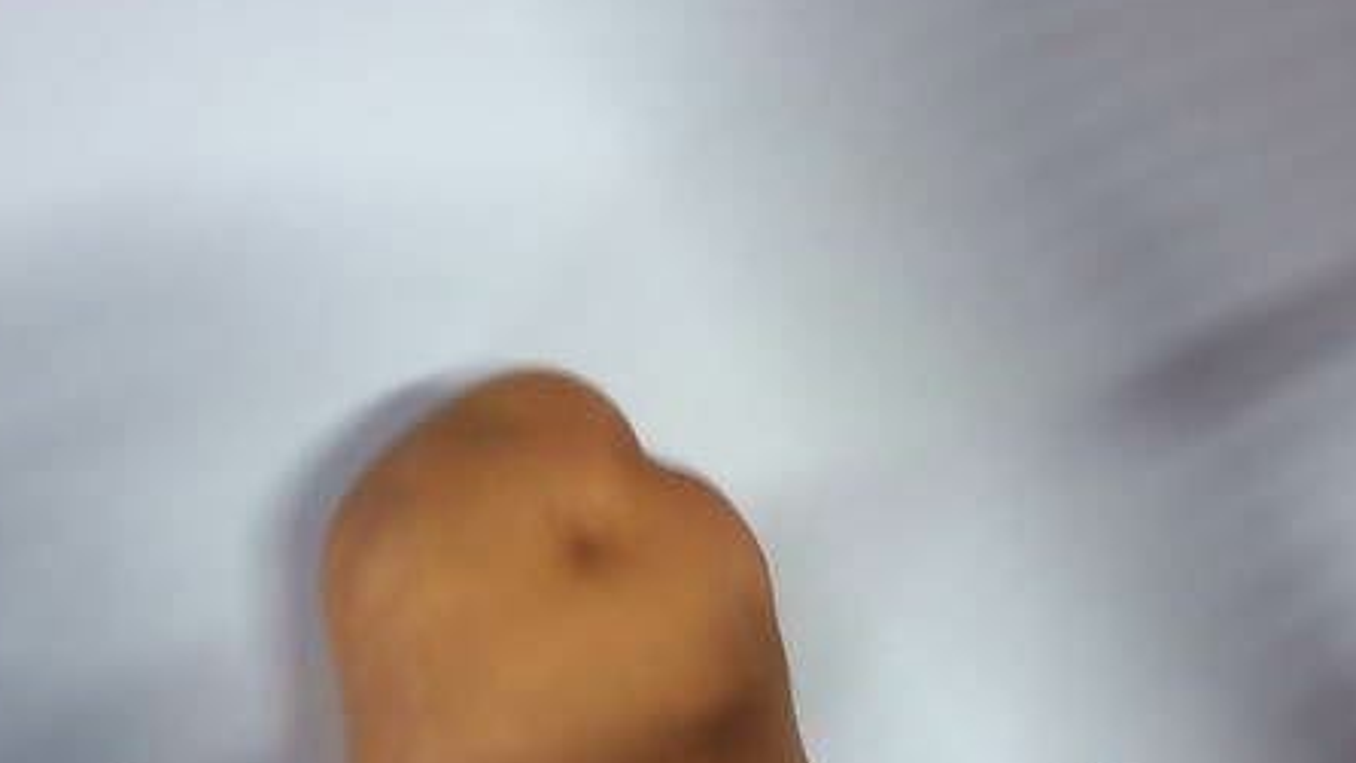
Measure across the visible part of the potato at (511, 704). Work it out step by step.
Physical size ≈ 6.4 cm
Edge pixels: (343, 740), (783, 648)
Apparent size = √((783 - 343)² + (740 - 648)²) = 450 px
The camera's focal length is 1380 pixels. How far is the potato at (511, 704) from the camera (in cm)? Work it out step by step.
Depth = focal length · physical size / apparent size = 1380 · 6.4 / 450 = 19.6 cm
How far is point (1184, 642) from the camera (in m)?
0.267
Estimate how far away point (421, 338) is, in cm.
24.8
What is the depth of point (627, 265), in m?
0.260
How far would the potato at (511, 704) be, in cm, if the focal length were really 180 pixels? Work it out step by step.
Depth = focal length · physical size / apparent size = 180 · 6.4 / 450 = 2.6 cm
